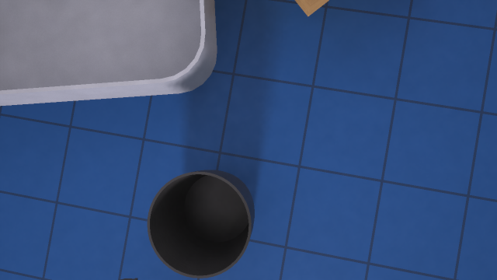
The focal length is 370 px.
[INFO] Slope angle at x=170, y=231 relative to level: 87 degrees
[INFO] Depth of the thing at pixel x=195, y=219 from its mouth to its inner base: 61mm
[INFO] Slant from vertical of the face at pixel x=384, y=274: 90 degrees
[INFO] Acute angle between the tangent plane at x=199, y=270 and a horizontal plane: 90 degrees
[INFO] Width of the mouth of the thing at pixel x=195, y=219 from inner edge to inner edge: 55mm
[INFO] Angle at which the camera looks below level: 85 degrees
